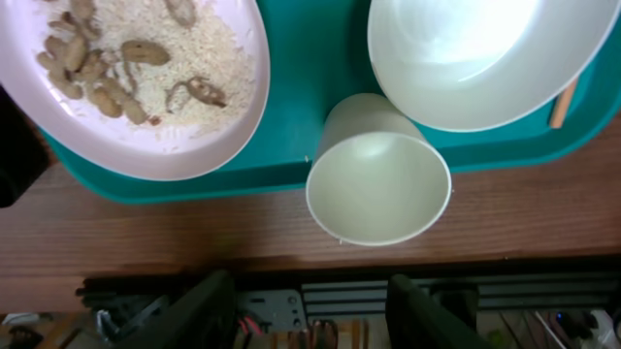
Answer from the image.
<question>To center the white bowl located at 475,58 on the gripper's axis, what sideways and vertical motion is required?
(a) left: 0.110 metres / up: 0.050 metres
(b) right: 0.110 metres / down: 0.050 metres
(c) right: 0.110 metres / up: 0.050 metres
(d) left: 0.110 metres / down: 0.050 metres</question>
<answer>(c)</answer>
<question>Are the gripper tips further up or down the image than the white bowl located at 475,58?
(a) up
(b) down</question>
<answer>(b)</answer>
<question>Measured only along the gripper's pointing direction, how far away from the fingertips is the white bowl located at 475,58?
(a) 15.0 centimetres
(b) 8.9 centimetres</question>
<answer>(a)</answer>
